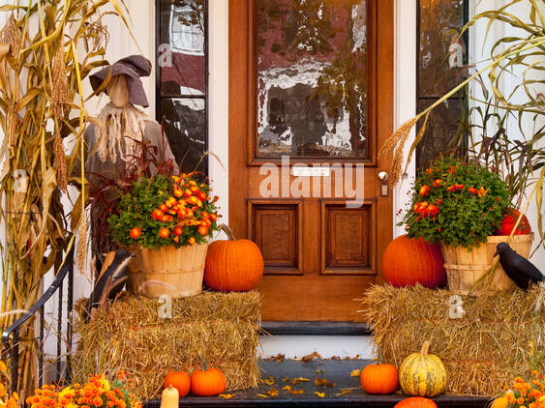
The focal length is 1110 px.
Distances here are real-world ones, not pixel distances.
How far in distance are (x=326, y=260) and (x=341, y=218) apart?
28cm

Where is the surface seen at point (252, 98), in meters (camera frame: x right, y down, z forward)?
(-0.12, -0.65, 6.80)

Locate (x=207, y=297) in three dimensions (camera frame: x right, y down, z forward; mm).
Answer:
(-337, 488, 5772)

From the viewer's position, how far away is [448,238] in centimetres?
567

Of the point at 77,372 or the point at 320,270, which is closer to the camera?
the point at 77,372

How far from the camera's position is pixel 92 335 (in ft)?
17.9

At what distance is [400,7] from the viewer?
21.9ft

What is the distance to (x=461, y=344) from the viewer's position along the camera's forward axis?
18.0 feet

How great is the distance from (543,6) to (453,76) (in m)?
0.68

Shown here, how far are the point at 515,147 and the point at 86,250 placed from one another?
2386 millimetres

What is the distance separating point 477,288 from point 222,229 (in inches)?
55.4

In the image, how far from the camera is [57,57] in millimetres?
5159

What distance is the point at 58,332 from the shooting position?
5274 millimetres

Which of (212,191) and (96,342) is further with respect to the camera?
(212,191)

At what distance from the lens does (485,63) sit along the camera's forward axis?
6572 millimetres

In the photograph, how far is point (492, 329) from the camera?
5.45 meters

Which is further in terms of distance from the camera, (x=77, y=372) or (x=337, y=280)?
(x=337, y=280)

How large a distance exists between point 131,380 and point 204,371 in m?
0.37

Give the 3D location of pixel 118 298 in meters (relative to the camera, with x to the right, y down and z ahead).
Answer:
(-0.78, 0.48, 5.66)

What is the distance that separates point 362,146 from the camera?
679cm

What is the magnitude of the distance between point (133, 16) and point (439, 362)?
2.82 metres
